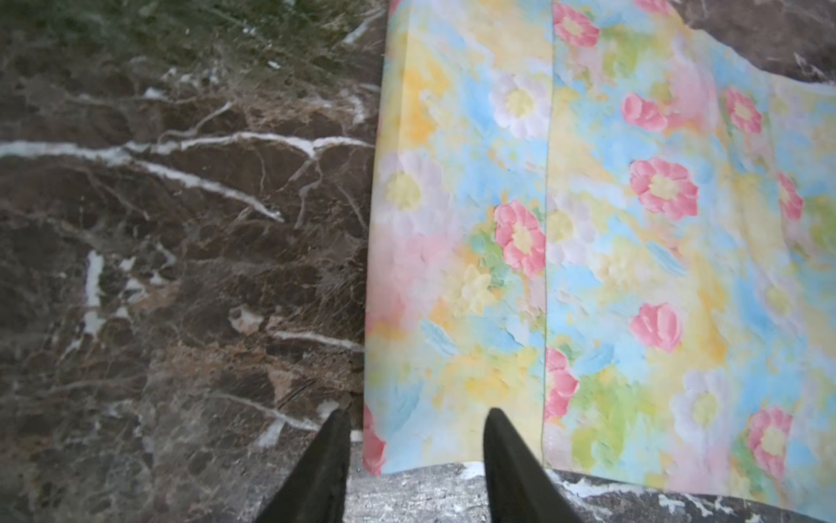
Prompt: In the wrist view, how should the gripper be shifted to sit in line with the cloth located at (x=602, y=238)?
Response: right 13.0cm / up 1.0cm

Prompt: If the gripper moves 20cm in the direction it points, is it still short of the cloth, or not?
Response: no

